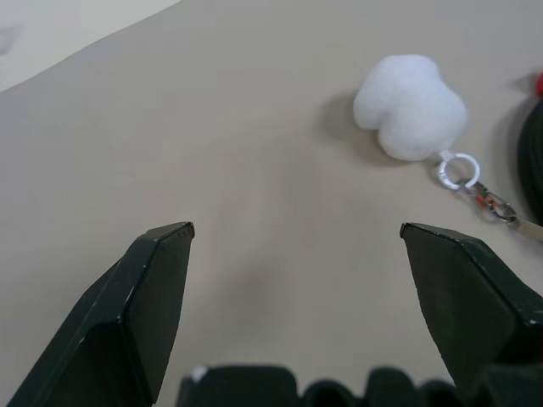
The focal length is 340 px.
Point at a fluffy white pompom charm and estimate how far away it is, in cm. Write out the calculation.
Location: (404, 101)
Edges: (372, 69), (479, 176)
Size in the image = √((479 − 372)² + (176 − 69)²) = 151 px
True size ≈ 9.0 cm
Depth = focal length × true size / size in the image = 340 × 9.0 / 151 = 20.3 cm
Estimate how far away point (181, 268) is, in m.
0.09
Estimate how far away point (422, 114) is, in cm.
18.5
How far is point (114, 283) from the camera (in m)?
0.06
